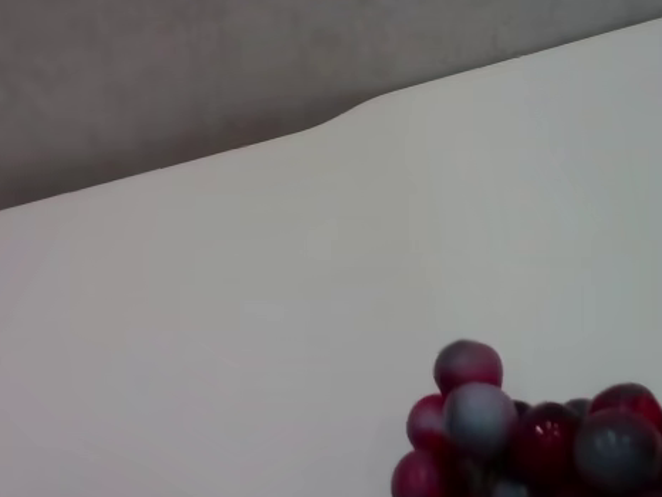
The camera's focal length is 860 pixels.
(1) Which sits closer to the camera, the spot at (x=300, y=222) or the spot at (x=573, y=341), in this frame?
1: the spot at (x=300, y=222)
2: the spot at (x=573, y=341)
Solution: 2
(2) What's the z-distance of the spot at (x=571, y=161) from the camera?
1: 43 cm
2: 66 cm
Solution: 1
(3) Depth-wise, the spot at (x=421, y=117) or the spot at (x=174, y=484): which comes first?
1: the spot at (x=174, y=484)
2: the spot at (x=421, y=117)
Solution: 1
(4) Report the depth value at the spot at (x=152, y=362).
1: 23 cm
2: 14 cm
3: 66 cm
4: 39 cm
Solution: 4
(5) Range to the spot at (x=452, y=198)?
1: 27 cm
2: 43 cm
Solution: 2
